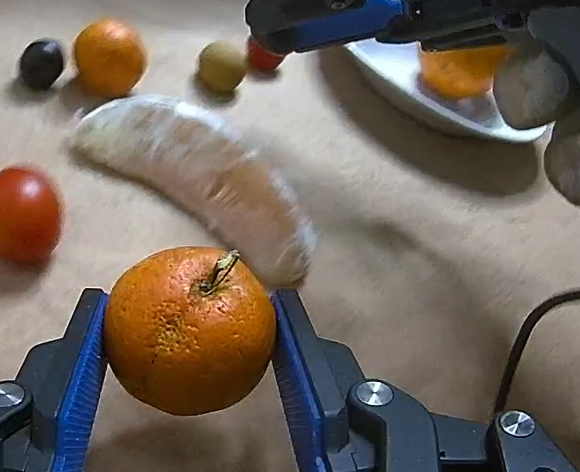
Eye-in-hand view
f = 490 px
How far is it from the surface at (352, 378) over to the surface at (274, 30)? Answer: Around 15.0 cm.
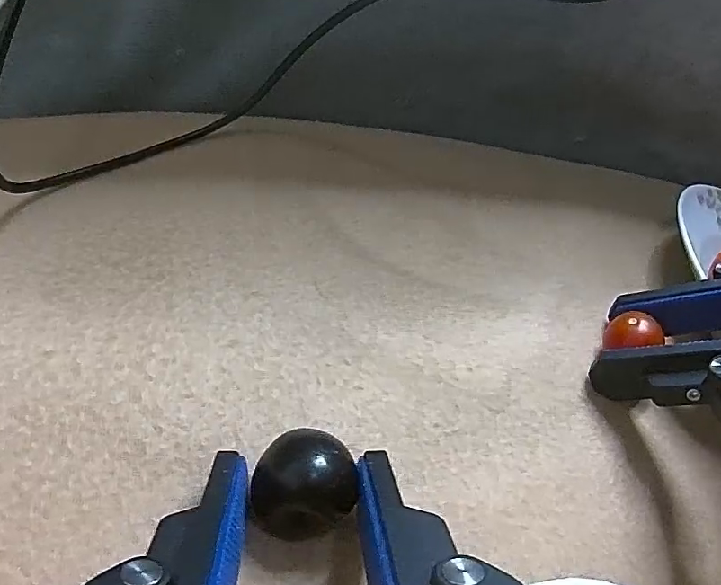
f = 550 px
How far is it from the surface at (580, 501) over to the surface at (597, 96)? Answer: Around 20.6 cm.
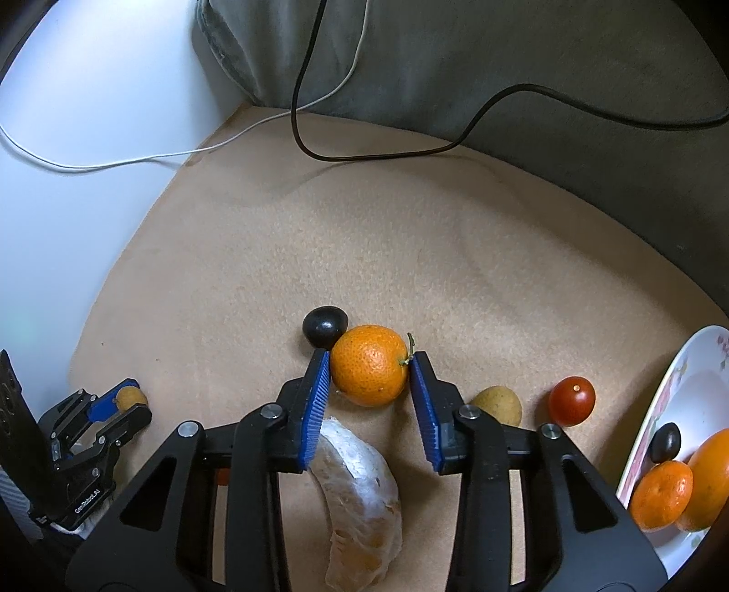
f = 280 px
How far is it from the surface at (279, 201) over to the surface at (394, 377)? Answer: Around 15.5 cm.
